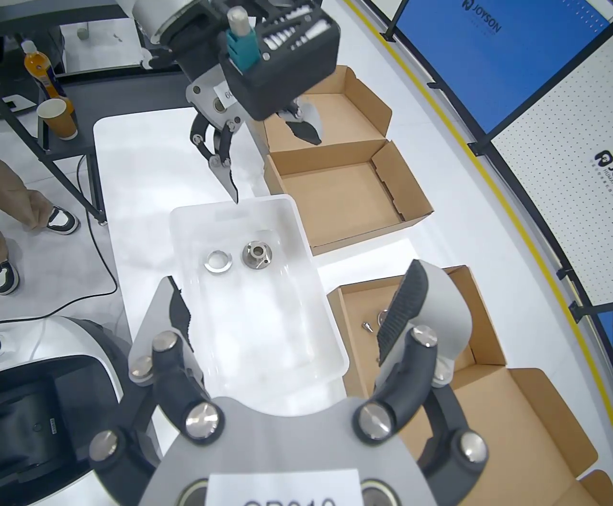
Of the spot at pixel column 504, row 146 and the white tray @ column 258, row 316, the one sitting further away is the spot at pixel column 504, row 146.
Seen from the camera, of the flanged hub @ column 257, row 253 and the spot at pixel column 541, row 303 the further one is the spot at pixel column 541, row 303.
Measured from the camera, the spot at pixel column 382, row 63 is 1830mm away.
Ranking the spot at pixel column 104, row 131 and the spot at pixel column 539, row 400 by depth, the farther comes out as the spot at pixel column 104, row 131.
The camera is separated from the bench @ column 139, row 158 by 443mm.
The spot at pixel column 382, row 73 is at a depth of 1776mm.
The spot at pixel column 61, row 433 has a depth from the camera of 523mm.
